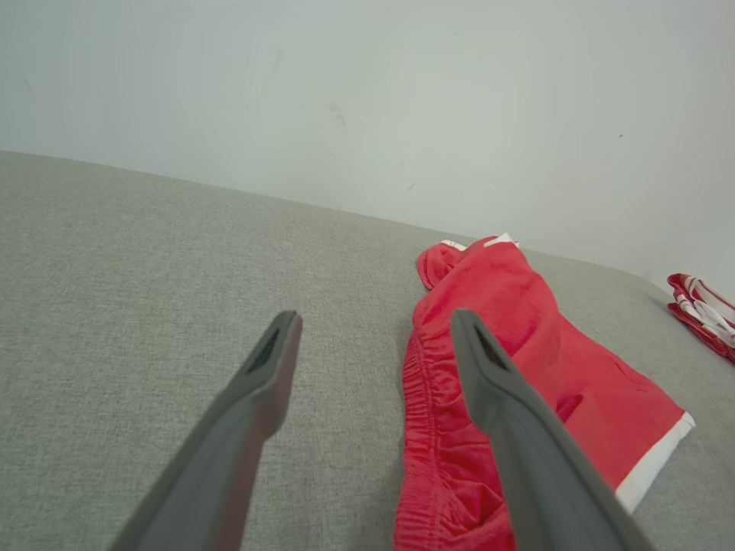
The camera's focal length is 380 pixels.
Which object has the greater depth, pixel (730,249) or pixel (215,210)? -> Pixel (730,249) is further away.
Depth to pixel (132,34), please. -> Approximately 47.8 cm.
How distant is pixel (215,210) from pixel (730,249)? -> They're about 127.9 cm apart.
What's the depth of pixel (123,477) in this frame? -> 15.1 cm, roughly.
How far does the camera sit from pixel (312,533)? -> Pixel (312,533) sits about 15.9 cm away.
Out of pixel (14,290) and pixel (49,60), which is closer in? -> Pixel (14,290).
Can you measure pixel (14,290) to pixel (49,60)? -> It's about 46.2 cm.
